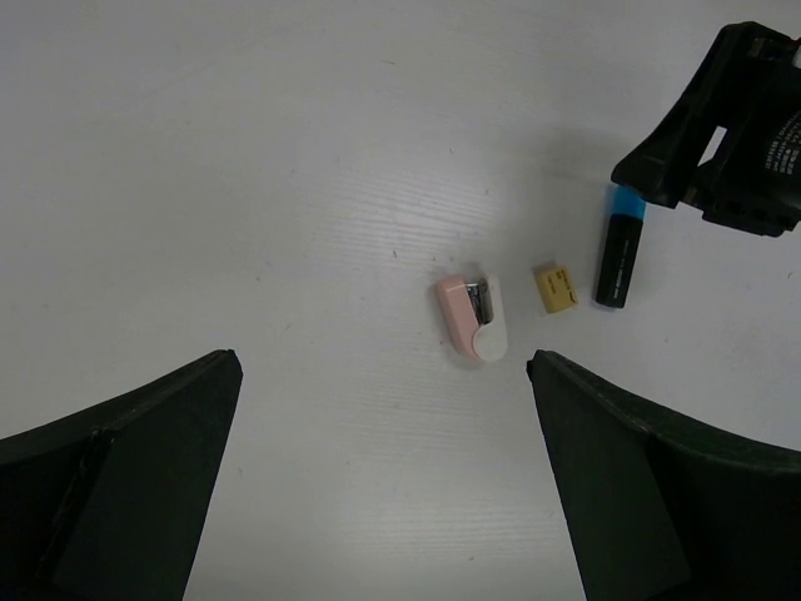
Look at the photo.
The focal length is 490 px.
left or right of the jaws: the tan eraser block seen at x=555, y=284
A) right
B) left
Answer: A
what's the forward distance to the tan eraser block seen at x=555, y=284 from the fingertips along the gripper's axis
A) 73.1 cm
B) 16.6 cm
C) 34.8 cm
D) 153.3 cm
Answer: B
